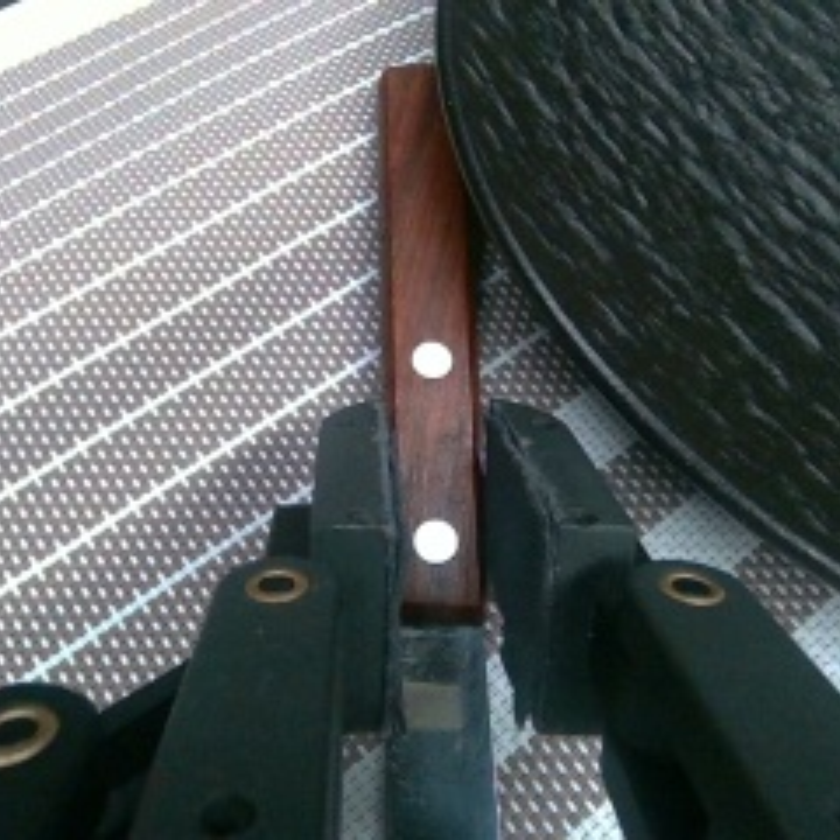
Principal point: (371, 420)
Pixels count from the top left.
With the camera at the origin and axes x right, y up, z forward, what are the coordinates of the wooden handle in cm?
(0.7, 0.8, 9.8)

